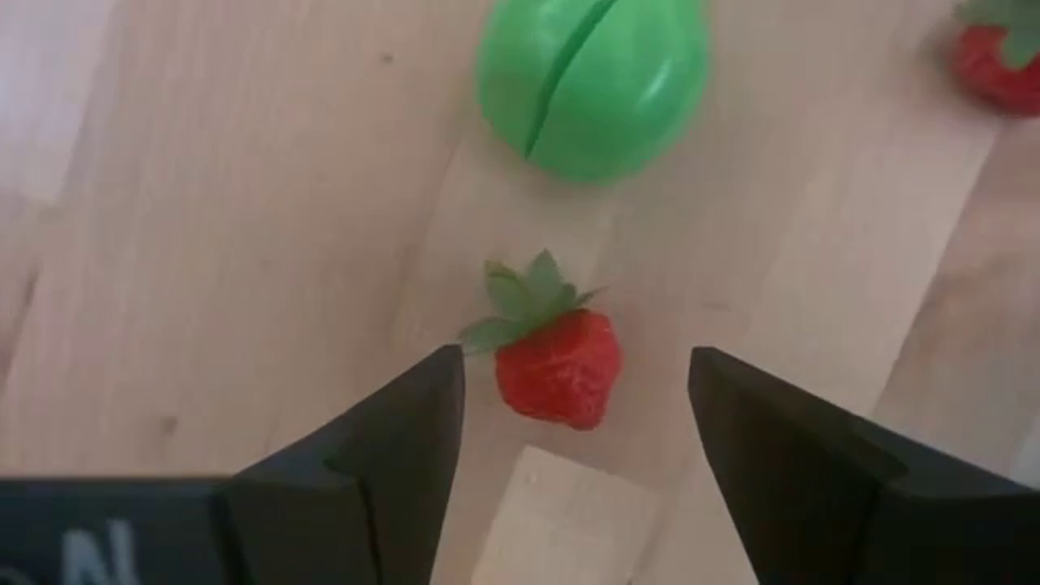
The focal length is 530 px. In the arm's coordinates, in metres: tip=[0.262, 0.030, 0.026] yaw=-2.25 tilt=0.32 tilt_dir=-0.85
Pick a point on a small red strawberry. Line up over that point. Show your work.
Small red strawberry: pixel (550, 340)
Where the gripper would land: (556, 362)
Error right in the image ≈ 0.000 m
Error up in the image ≈ 0.004 m
Image right, in the arm's axes = (cos(yaw), sin(yaw)) = (cos(-2.25), sin(-2.25)) = (-0.628, -0.778)
Image up, in the arm's axes = (-sin(yaw), cos(yaw)) = (0.778, -0.628)
Move = error right × image right + error up × image up = 0.000 × (-0.628, -0.778) + 0.004 × (0.778, -0.628) = (0.003, -0.003) m
New position = tip + move = (0.262, 0.030) + (0.003, -0.003) = (0.265, 0.027) m
Distance to move = √(0.003² + (-0.003)²) = 0.004 m
Lined up before the move (within 0.02 m)? 0.004 < 0.02, so yes
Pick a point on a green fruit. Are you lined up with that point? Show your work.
Green fruit: pixel (593, 64)
Where the gripper would land: (556, 362)
Error right in the image ≈ 0.003 m
Error up in the image ≈ 0.060 m
Image right, in the arm's axes = (cos(yaw), sin(yaw)) = (cos(-2.25), sin(-2.25)) = (-0.628, -0.778)
Image up, in the arm's axes = (-sin(yaw), cos(yaw)) = (0.778, -0.628)
Move = error right × image right + error up × image up = 0.003 × (-0.628, -0.778) + 0.060 × (0.778, -0.628) = (0.045, -0.040) m
New position = tip + move = (0.262, 0.030) + (0.045, -0.040) = (0.307, -0.010) m
Distance to move = √(0.045² + (-0.040)²) = 0.060 m
Lined up (within 0.02 m)? 0.060 ≥ 0.02, so no
